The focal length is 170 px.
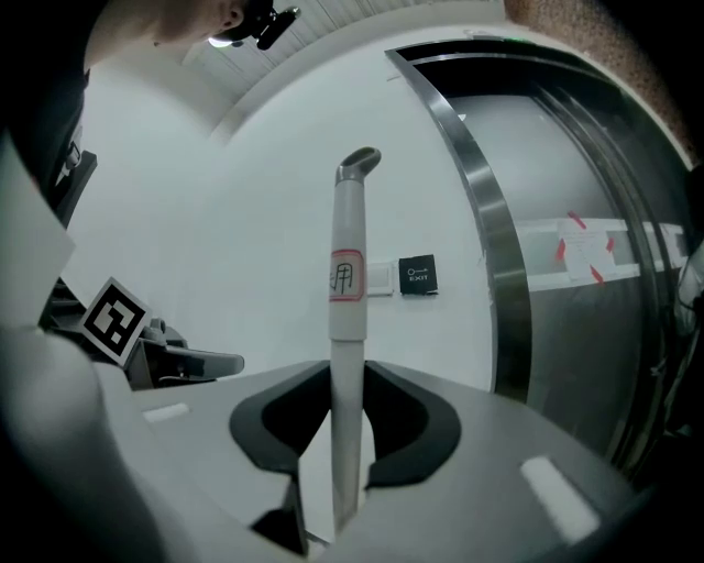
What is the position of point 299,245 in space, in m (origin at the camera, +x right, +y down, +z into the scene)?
(-0.185, -0.123, 0.563)

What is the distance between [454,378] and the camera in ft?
0.969

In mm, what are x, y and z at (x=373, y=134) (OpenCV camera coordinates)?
(82, -565, 518)

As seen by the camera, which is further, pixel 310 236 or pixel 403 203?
pixel 310 236

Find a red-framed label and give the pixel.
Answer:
[347, 275]

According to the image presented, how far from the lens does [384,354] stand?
37.4 centimetres

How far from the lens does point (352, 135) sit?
0.565m

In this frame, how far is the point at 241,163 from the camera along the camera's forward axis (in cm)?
109.6

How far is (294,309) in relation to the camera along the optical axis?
52.3cm

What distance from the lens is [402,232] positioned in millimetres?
410

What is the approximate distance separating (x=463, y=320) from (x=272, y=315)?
23.29 inches

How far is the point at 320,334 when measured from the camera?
1.515 feet

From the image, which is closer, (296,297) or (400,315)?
(400,315)

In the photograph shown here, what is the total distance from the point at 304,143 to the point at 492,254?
0.956 metres

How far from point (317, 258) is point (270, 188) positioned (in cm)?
56.0

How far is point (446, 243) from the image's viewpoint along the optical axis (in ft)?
1.169

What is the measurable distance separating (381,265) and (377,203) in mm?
189

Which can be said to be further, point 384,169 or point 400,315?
point 384,169
